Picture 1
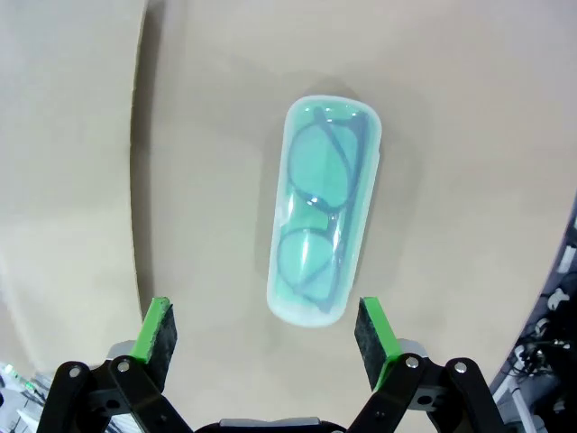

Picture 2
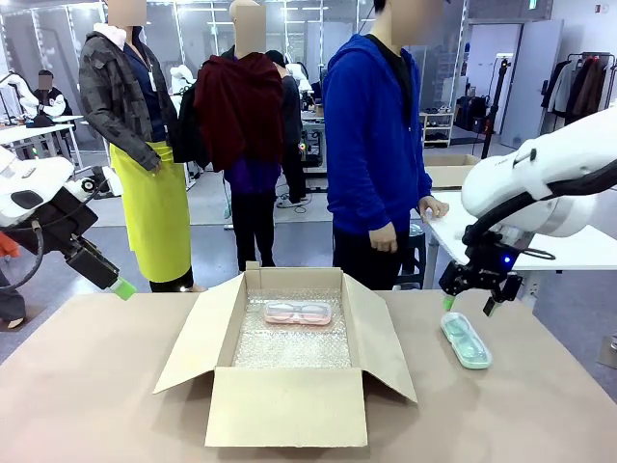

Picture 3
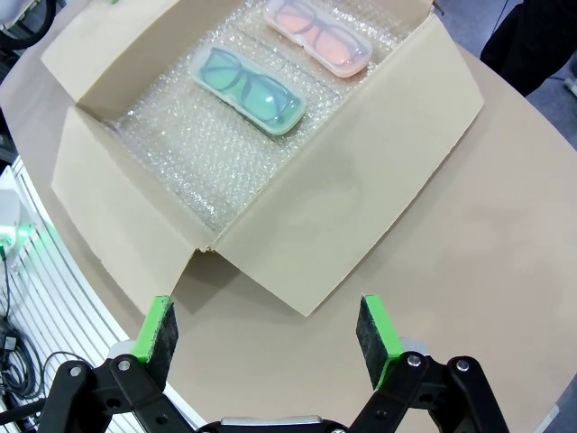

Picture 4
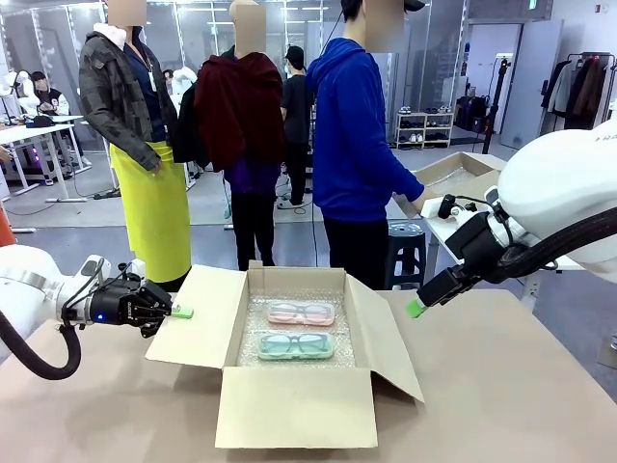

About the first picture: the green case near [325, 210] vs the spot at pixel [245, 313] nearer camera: green case near [325, 210]
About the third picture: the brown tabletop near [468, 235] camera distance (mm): 333
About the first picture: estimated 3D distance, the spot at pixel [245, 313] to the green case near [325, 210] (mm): 126
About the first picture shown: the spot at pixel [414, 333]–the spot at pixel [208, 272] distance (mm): 184
